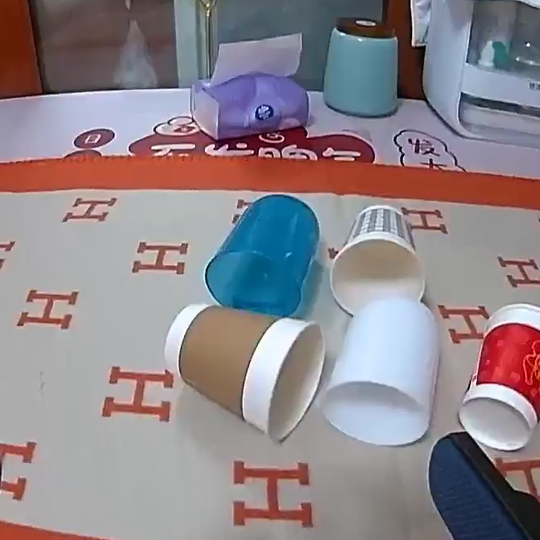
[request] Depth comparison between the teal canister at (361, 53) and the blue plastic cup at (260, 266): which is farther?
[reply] the teal canister
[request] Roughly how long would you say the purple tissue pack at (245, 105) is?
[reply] roughly 15.5 cm
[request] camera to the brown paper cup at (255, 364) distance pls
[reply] roughly 27.7 cm
